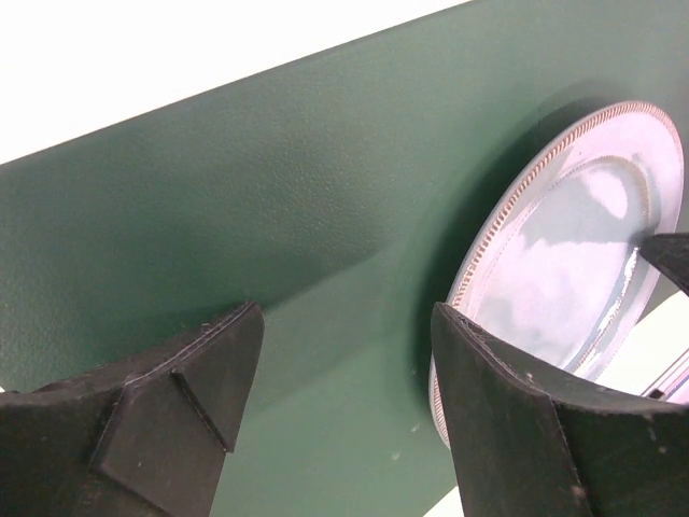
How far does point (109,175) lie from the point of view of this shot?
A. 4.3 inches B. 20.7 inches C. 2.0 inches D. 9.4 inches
A
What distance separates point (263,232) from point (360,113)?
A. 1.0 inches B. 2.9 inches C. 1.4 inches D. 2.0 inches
D
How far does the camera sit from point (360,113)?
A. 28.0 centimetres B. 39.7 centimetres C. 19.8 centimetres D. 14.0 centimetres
D
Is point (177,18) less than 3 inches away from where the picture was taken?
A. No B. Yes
A
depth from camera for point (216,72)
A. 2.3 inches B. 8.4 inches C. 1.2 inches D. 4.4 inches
D
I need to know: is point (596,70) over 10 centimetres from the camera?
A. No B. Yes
B
